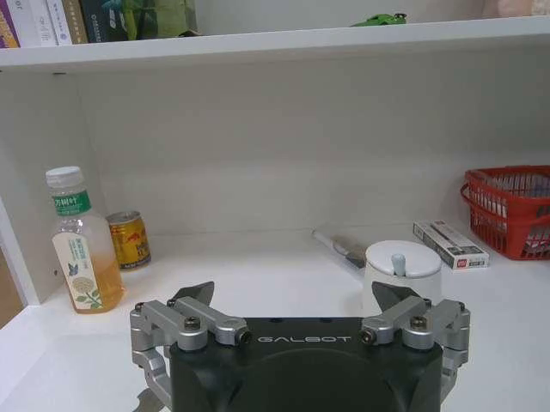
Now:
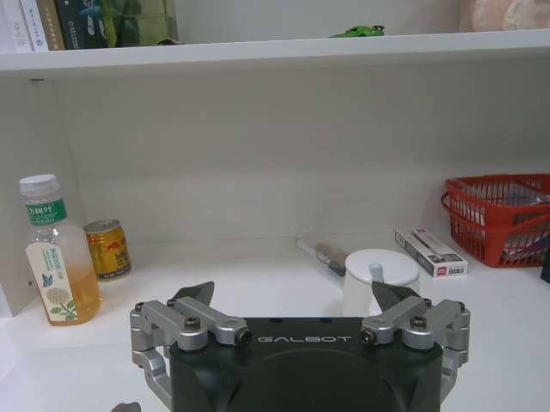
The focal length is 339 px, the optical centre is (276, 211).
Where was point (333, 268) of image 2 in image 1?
[351, 259]
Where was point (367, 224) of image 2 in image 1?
[384, 216]
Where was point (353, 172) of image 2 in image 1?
[371, 163]
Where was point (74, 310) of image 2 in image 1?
[98, 298]
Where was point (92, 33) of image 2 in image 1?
[114, 26]
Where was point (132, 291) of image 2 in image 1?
[152, 281]
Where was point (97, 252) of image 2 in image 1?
[118, 243]
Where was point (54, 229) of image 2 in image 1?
[79, 220]
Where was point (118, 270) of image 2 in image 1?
[138, 261]
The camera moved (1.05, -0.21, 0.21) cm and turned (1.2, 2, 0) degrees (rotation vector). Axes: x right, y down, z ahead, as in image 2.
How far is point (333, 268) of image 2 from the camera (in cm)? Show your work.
Match in image 1: (351, 259)
Lens distortion: small
Without the rotation = (351, 259) rotated by (-1.2, -2, 0) degrees = (339, 266)
Disparity in x = 339 − 333 = 6 px, too small to triangulate
Depth by eye ≈ 56.0 cm
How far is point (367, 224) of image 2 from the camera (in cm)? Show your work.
Match in image 1: (384, 216)
Lens distortion: small
Without the rotation = (384, 216) rotated by (-1.2, -2, 0) degrees = (371, 223)
Disparity in x = 371 − 367 = 4 px, too small to triangulate
Depth by eye ≈ 71.0 cm
